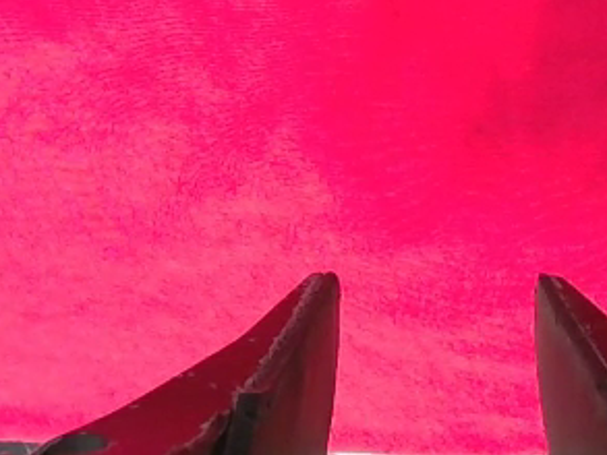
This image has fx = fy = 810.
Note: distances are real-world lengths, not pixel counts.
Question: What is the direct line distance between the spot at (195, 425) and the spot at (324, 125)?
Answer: 9.4 cm

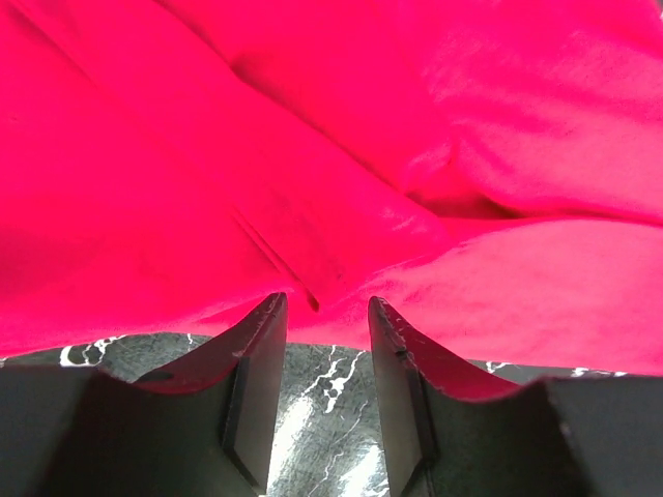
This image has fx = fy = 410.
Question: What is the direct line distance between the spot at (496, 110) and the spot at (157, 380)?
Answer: 17.0 cm

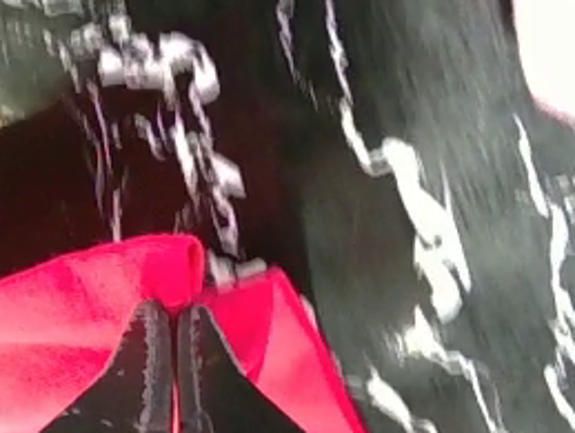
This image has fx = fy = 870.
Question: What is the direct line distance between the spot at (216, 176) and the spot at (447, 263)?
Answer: 6.9 cm

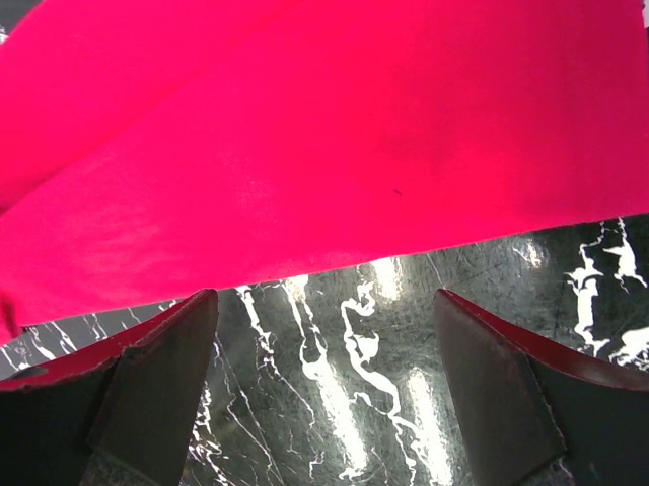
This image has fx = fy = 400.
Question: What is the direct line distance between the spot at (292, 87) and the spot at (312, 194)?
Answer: 5.2 cm

